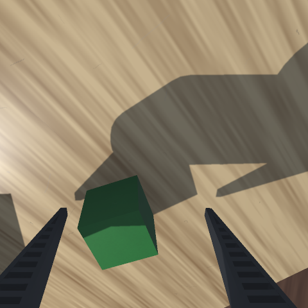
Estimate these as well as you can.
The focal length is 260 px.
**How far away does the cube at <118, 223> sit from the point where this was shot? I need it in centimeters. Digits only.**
11.9

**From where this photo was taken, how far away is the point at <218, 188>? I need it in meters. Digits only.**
0.152

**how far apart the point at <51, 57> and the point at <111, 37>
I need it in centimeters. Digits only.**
2.8

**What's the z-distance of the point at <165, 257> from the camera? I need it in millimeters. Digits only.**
174

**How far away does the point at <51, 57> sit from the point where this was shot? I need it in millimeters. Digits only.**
112

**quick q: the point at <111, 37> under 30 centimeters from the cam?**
Yes.

